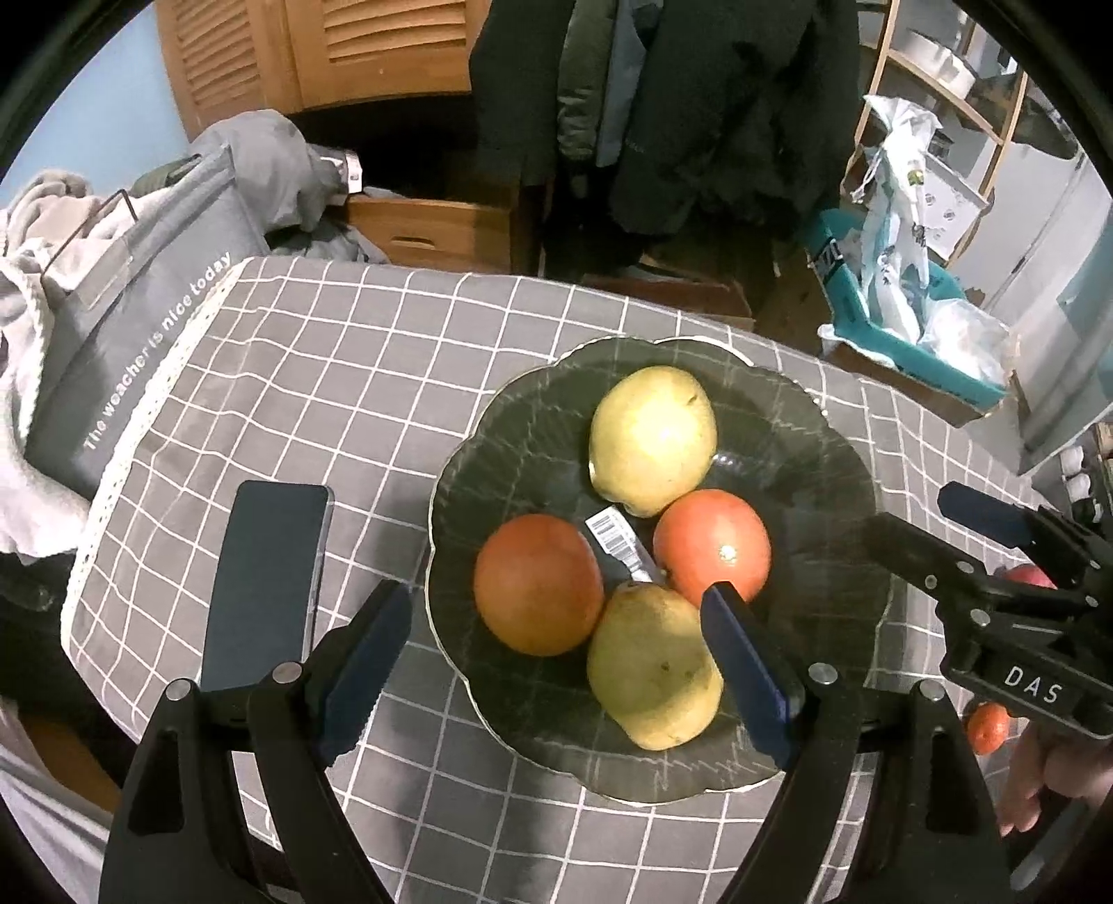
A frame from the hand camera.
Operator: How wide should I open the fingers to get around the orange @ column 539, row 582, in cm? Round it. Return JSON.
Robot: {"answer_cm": 6}
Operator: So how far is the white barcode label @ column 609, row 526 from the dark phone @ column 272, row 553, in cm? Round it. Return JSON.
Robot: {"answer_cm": 20}
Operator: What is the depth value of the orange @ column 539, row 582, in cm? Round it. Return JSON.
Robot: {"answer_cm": 17}
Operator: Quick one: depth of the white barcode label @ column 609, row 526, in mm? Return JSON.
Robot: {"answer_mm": 238}
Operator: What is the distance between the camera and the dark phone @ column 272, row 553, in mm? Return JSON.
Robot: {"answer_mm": 210}
